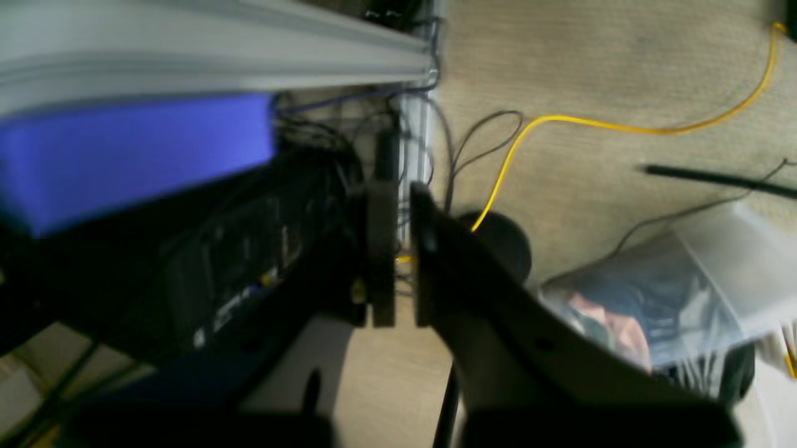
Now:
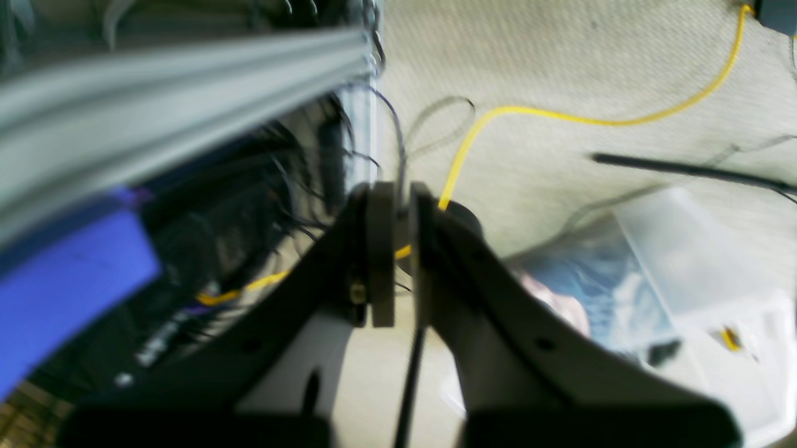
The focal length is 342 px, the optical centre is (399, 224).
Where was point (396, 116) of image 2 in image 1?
[448, 128]
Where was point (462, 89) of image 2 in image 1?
[513, 103]
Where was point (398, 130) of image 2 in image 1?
[449, 142]
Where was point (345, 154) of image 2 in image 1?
[400, 162]
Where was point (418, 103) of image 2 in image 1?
[470, 117]
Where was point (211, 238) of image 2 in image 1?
[277, 223]
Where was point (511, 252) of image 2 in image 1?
[560, 269]
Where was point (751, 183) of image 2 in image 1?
out of view
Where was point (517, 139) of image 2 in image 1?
[566, 151]
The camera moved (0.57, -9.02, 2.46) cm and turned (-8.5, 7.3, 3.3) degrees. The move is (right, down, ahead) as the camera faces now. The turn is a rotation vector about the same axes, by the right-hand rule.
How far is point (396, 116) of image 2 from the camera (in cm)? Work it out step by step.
Match in image 1: (448, 128)
Lens distortion: small
With the camera's turn undone = (448, 128) rotated by (8.5, -7.3, -3.3) degrees = (398, 70)
Disparity in y = 70 − 116 = -46 px
Pixels from centre = 70 − 224 = -154 px
Depth = (focal length × move down − pixels from centre × move ahead) / disparity = (342 × (-9.02) − (-154) × 2.46) / (-46) = (-3084.84 − (-378.84)) / (-46) = -2706 / (-46) = 58.8 cm
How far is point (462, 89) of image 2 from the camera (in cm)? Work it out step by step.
Match in image 1: (513, 103)
Lens distortion: small
With the camera's turn undone = (513, 103) rotated by (8.5, -7.3, -3.3) degrees = (463, 42)
Disparity in y = 42 − 89 = -47 px
Pixels from centre = 42 − 224 = -182 px
Depth = (focal length × move down − pixels from centre × move ahead) / disparity = (342 × (-9.02) − (-182) × 2.46) / (-47) = (-3084.84 − (-447.72)) / (-47) = -2637.12 / (-47) = 56.1 cm
